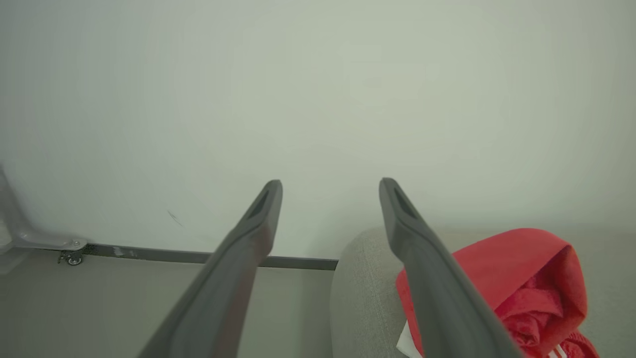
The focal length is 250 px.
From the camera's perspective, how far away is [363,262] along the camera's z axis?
47.4cm

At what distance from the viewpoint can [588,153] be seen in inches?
26.10

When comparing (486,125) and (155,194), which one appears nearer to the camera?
(486,125)

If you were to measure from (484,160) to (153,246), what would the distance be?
1.07m

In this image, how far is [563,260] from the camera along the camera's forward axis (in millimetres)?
206

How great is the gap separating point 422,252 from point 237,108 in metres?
0.62

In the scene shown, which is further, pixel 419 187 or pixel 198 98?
pixel 419 187

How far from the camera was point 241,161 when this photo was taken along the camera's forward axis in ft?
2.22

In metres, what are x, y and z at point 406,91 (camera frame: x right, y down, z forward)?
(0.208, -0.254, 0.586)

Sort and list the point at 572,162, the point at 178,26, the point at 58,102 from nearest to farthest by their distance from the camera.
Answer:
the point at 178,26, the point at 58,102, the point at 572,162

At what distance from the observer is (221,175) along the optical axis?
697mm

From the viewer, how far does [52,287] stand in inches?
27.44

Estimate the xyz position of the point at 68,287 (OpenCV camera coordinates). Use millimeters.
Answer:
(-753, 272, 707)

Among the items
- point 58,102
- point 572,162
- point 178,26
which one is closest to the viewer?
point 178,26

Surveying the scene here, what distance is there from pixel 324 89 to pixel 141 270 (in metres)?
0.81

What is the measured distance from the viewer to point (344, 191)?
28.49 inches

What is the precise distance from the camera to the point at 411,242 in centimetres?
8.0

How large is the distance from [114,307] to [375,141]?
0.86 m

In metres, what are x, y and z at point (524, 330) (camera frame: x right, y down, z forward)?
(0.199, 0.129, 0.231)

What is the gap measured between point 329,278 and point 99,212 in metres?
0.77

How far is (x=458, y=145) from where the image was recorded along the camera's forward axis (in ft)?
2.14

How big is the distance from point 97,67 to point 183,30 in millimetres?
238
